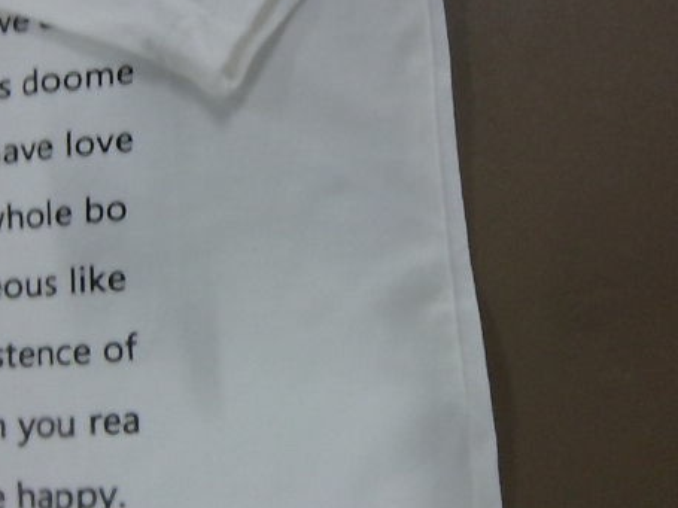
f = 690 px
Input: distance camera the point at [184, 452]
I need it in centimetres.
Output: That's 21.6 centimetres.
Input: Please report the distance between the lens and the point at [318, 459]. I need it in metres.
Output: Roughly 0.208 metres from the viewpoint.
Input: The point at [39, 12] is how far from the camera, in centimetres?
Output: About 22.7 centimetres.
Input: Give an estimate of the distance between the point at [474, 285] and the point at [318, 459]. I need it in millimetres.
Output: ~69 millimetres
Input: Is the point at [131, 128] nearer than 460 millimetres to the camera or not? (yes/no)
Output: Yes
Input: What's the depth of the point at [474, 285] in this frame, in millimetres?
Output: 203 millimetres from the camera.
